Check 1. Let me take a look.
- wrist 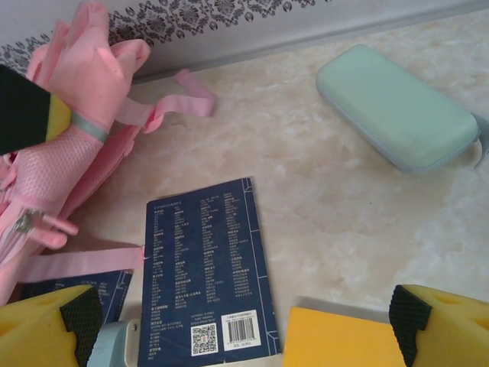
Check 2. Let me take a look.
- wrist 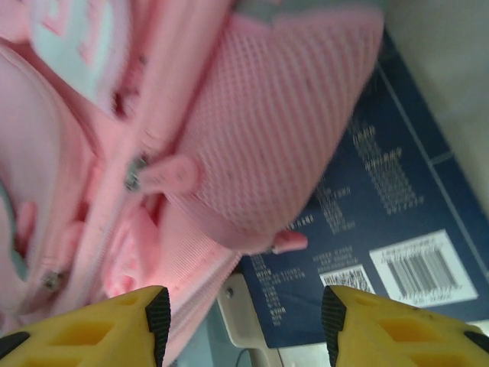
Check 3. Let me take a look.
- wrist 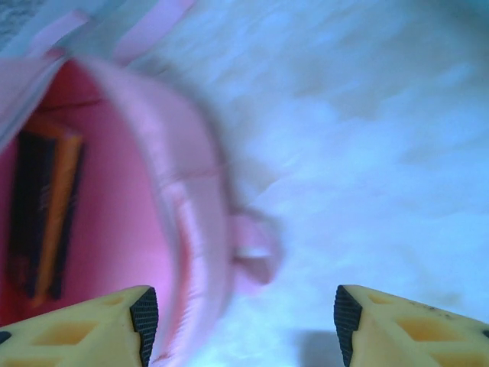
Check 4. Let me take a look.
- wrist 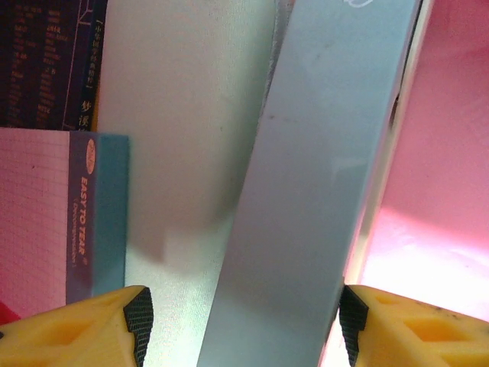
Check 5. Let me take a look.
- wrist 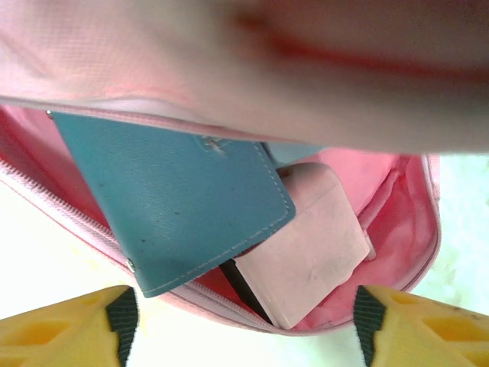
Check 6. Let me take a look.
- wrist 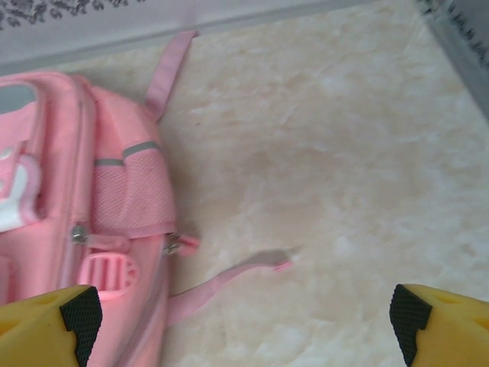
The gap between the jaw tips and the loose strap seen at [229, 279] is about 19.4 centimeters.
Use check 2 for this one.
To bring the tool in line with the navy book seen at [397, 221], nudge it right.
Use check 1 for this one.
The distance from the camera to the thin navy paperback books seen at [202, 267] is 30.8 centimeters.
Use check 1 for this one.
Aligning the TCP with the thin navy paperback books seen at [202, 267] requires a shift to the left.
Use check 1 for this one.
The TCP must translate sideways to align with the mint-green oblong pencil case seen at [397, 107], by 15.1 centimeters right.
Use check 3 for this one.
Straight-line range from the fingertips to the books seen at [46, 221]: 29.7 centimeters.
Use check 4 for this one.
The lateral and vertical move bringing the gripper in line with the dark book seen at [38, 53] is 10.6 centimeters left and 6.7 centimeters up.
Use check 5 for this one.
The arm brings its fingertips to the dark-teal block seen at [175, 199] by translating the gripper 2.8 centimeters left, 1.6 centimeters up and 3.8 centimeters forward.
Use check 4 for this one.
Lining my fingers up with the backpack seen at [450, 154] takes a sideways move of 8.2 centimeters right.
